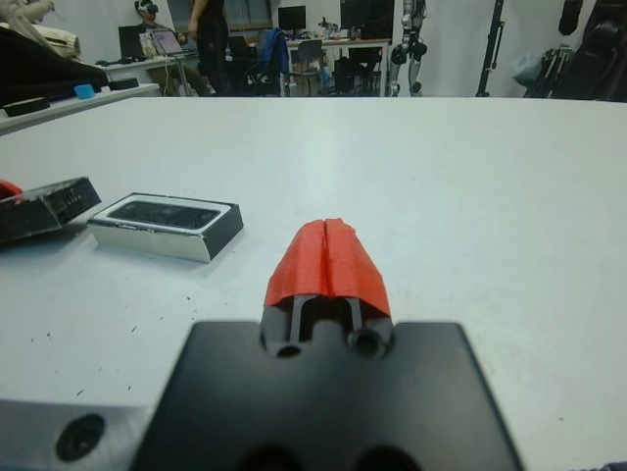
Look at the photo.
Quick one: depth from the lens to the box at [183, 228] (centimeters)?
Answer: 20.1 centimeters
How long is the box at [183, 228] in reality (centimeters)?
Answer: 10.8 centimeters
